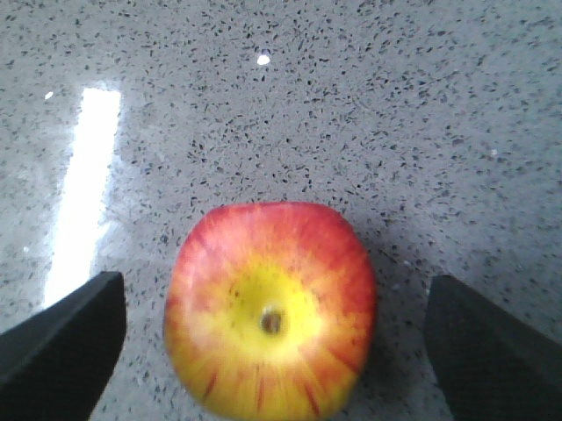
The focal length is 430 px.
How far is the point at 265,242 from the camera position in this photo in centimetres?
13.5

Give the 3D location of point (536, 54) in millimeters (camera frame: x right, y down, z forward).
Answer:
(122, -67, 208)

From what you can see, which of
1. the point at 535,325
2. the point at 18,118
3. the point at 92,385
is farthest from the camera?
the point at 18,118

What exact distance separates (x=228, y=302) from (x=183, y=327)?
0.052 ft

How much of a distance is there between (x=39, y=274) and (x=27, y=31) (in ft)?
0.396

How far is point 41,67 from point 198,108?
0.264 ft

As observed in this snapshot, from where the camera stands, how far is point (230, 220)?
13.9 centimetres

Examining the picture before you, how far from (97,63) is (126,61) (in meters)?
0.015

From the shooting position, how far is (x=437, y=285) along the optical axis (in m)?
0.111

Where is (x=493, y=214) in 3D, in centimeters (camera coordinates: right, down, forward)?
(9.7, 0.9, 19.7)

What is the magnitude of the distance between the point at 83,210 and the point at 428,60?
6.97 inches

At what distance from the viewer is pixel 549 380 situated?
67 mm

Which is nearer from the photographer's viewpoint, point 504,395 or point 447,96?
point 504,395

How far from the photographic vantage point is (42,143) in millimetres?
208

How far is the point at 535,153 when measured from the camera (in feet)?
0.659

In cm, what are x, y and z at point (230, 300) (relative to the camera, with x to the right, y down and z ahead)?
(-1.5, 3.2, 13.3)

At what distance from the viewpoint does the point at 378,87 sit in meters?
0.207

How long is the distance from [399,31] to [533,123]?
0.249ft

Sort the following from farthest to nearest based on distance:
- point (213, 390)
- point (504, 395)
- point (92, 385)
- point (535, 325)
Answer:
1. point (535, 325)
2. point (213, 390)
3. point (92, 385)
4. point (504, 395)

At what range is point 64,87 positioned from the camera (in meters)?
0.211

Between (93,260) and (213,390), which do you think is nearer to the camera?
(213,390)

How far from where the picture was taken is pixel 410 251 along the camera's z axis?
19.5cm

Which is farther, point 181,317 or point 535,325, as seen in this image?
point 535,325
